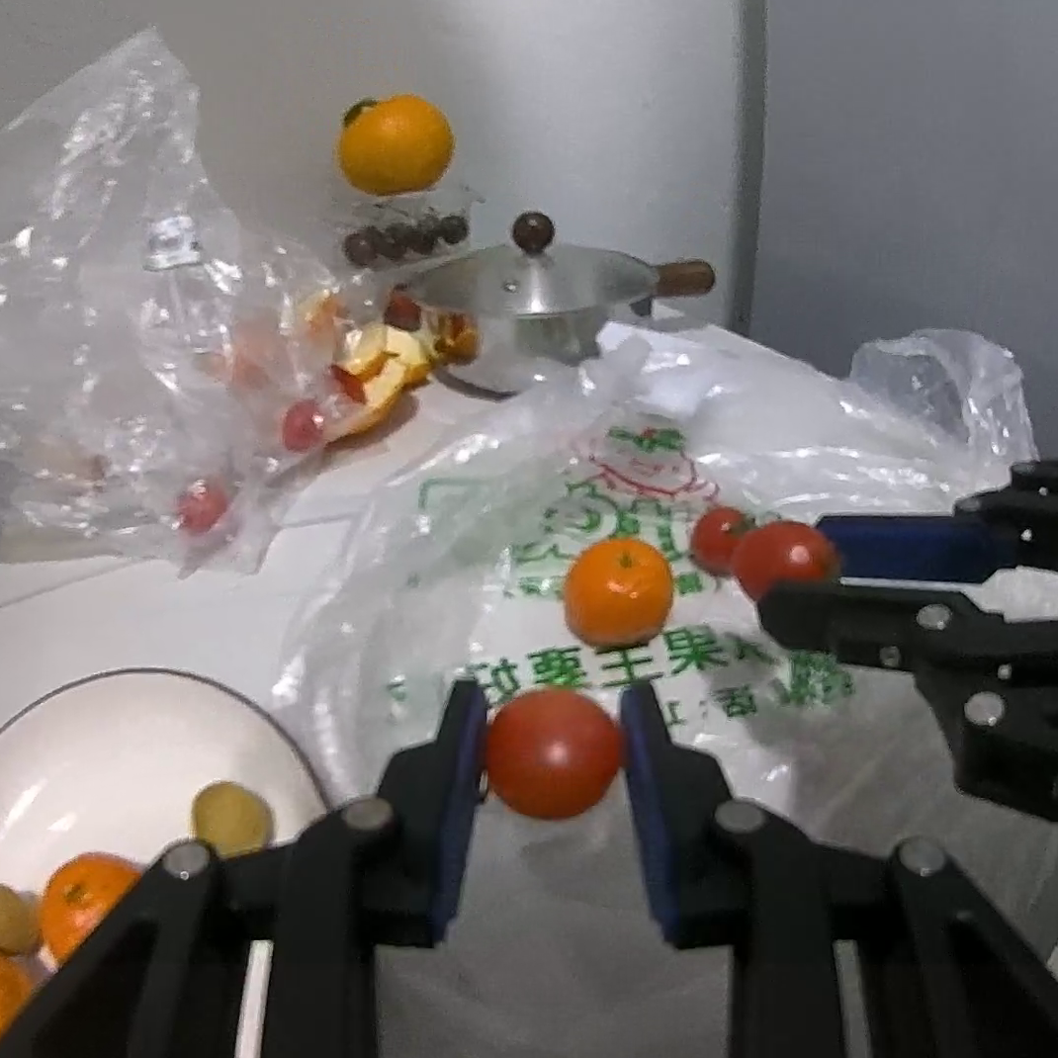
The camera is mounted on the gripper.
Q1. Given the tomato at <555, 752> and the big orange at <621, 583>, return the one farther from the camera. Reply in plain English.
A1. Measured from the camera, the farther of the tomato at <555, 752> and the big orange at <621, 583> is the big orange.

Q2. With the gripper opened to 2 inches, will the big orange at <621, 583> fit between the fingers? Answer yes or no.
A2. Yes.

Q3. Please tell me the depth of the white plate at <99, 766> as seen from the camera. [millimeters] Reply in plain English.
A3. Measured from the camera, the white plate at <99, 766> is 164 millimeters away.

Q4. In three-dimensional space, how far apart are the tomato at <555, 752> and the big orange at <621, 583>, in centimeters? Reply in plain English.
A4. The Euclidean distance from the tomato at <555, 752> to the big orange at <621, 583> measures 10.5 centimeters.

